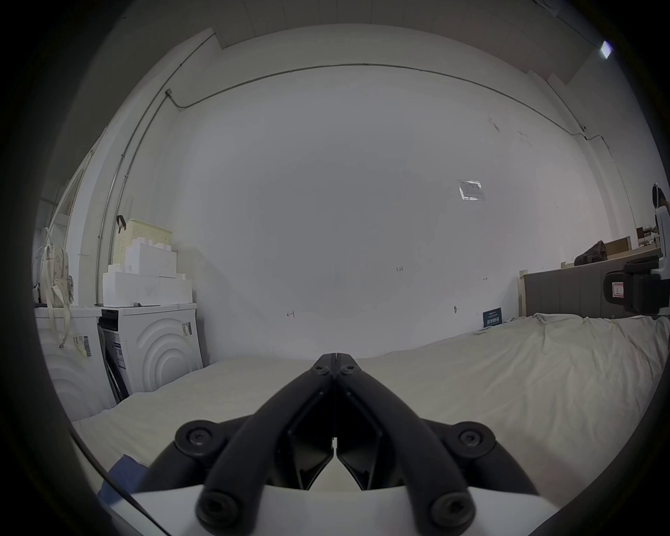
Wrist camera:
Is it point (473, 295) or point (168, 209) that's farther from the camera? Tell me briefly.
=> The more distant is point (168, 209).
camera to point (433, 108) longer than camera to point (428, 289)?
=> yep
Please report the distance between the lens and point (427, 214). Use inches. Tell me briefly.
=> Close to 44.7 inches.
Calculate the distance from point (473, 295) to point (247, 200). Use inches. Tell me briefly.
=> About 63.3 inches apart.
How far from the camera would you say point (364, 309) is? Use inches. Tell me briefly.
=> Roughly 42.7 inches.
